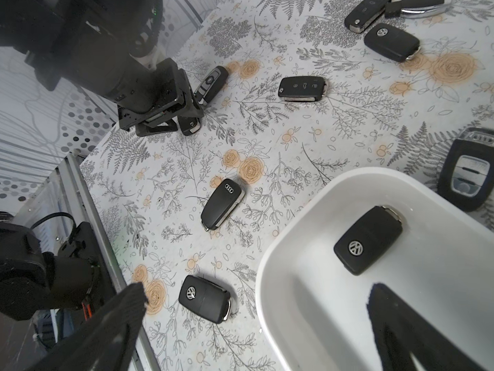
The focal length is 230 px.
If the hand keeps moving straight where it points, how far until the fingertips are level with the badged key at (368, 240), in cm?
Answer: 10.4 centimetres along the approach axis.
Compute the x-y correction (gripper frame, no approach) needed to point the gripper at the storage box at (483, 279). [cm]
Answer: Move the gripper 18.2 centimetres to the right and 7.2 centimetres down.
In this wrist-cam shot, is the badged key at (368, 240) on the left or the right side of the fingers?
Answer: Right!
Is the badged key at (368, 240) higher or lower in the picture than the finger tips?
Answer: The badged key at (368, 240) is higher in the picture.
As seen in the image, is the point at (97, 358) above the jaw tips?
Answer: No.
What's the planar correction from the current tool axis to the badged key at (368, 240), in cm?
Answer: To line the gripper up with the badged key at (368, 240) in its own frame, it should move 10.5 centimetres to the right and 6.9 centimetres down.
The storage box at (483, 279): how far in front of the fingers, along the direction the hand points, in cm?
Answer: Estimated 6.7 centimetres.
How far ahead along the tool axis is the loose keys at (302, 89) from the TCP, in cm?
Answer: About 26.9 centimetres along the axis.
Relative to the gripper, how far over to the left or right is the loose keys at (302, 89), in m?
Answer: From here, 0.062 metres to the right.
